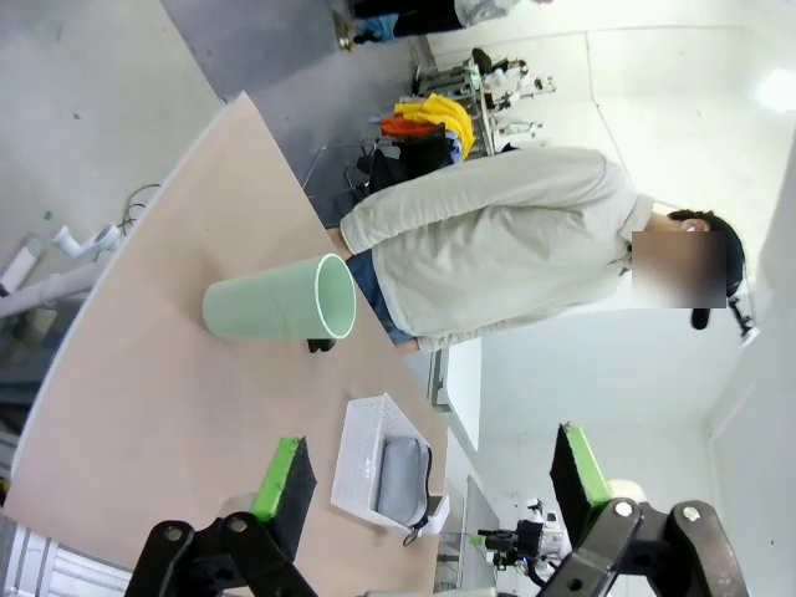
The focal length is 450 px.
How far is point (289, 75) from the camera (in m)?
2.365
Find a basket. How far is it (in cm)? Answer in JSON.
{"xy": [363, 458], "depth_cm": 72.8}
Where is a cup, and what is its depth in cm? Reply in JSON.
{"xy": [280, 299], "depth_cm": 43.0}
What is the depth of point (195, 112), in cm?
157.0
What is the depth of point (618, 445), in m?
3.186
